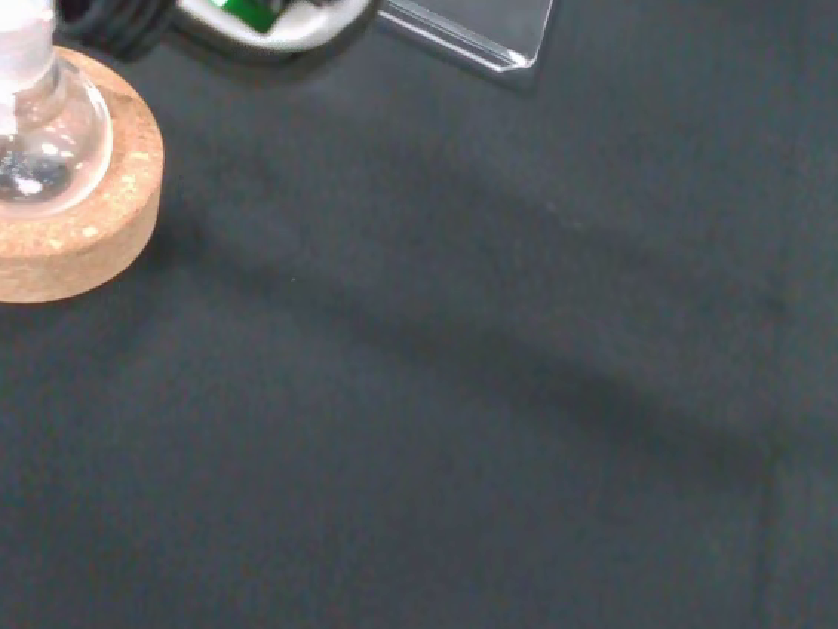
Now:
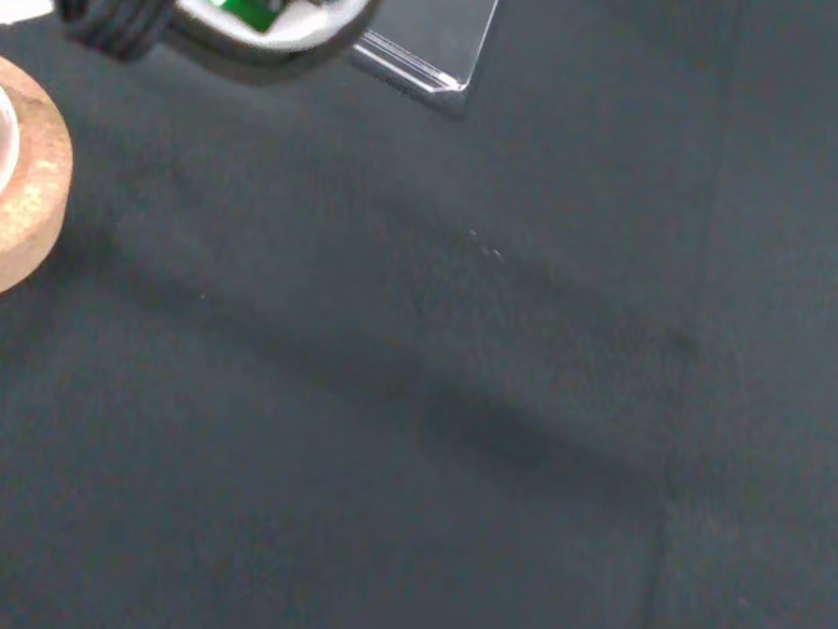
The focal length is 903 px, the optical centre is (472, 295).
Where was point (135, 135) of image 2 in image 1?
[219, 130]
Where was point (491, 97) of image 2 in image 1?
[560, 73]
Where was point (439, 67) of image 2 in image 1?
[506, 45]
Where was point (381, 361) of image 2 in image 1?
[470, 334]
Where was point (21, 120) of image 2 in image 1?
[113, 116]
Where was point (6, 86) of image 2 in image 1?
[97, 84]
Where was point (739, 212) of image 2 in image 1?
[823, 172]
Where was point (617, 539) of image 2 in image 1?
[723, 502]
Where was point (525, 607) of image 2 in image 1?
[633, 572]
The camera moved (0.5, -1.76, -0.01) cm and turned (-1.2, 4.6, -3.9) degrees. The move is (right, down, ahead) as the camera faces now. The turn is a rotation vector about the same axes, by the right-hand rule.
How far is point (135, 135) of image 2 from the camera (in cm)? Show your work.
Match in image 1: (219, 130)
Lens distortion: small
Corrected for the turn = (219, 130) rotated by (1.2, -4.6, 3.9) degrees = (151, 86)
Parallax in y = 86 - 135 = -49 px
Pixels from centre = 86 - 295 = -209 px
Depth = (focal length * move down - pixels from centre * move ahead) / parallax = (903 * (-1.76) - (-209) * (-0.01)) / (-49) = (-1589.28 - 2.09) / (-49) = -1591.37 / (-49) = 32.5 cm
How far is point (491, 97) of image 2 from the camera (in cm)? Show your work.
Match in image 1: (560, 73)
Lens distortion: small
Corrected for the turn = (560, 73) rotated by (1.2, -4.6, 3.9) degrees = (503, 58)
Parallax in y = 58 - 97 = -39 px
Pixels from centre = 58 - 295 = -237 px
Depth = (focal length * move down - pixels from centre * move ahead) / parallax = (903 * (-1.76) - (-237) * (-0.01)) / (-39) = (-1589.28 - 2.37) / (-39) = -1591.65 / (-39) = 40.8 cm
